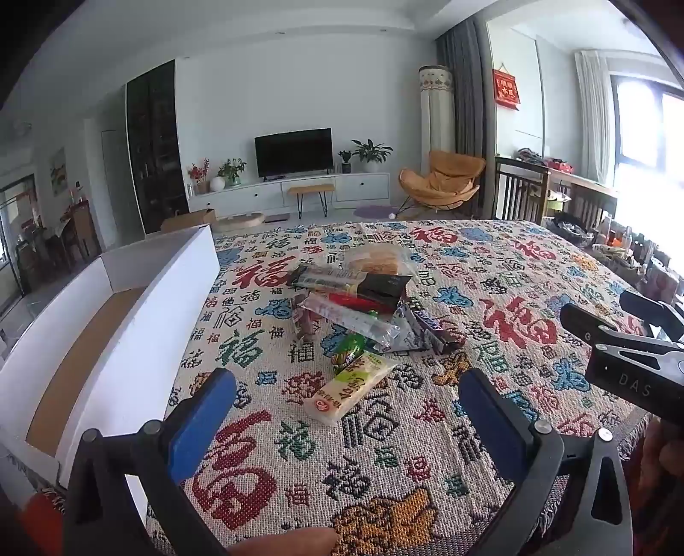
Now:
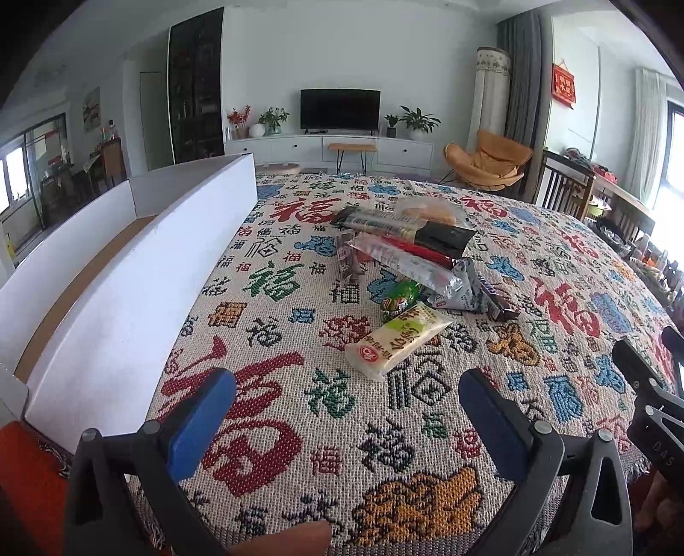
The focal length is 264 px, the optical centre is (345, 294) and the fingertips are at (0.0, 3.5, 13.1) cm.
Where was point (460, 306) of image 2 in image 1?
[405, 348]
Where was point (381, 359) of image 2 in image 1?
[332, 408]
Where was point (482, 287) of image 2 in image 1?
[425, 326]
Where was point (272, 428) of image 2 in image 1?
[252, 474]
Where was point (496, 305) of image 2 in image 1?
[440, 340]
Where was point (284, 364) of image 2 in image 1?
[255, 421]
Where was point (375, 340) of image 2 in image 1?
[326, 393]
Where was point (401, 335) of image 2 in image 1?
[348, 385]
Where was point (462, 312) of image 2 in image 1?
[408, 351]
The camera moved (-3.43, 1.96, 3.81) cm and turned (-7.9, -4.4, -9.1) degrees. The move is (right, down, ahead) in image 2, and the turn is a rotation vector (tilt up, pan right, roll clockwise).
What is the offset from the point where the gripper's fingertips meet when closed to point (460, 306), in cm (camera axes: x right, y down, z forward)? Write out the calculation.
Match in image 1: (405, 348)
Lens distortion: too large to triangulate
Depth: about 24.7 cm
Right of the camera: about 11.5 cm
Down from the camera: about 1.3 cm
Offset = (right, down, depth) - fingertips = (11.5, 1.3, 24.7) - (0.0, 3.5, 13.1) = (11.5, -2.2, 11.6) cm
Between the fingers? no
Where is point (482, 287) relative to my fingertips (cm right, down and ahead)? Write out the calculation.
Match in image 1: (425, 326)
Lens distortion: too large to triangulate
Depth: about 26.0 cm
Right of the camera: about 14.9 cm
Down from the camera: about -0.8 cm
Offset = (right, down, depth) - fingertips = (14.9, -0.8, 26.0) - (0.0, 3.5, 13.1) = (14.9, -4.3, 12.9) cm
Between the fingers? no
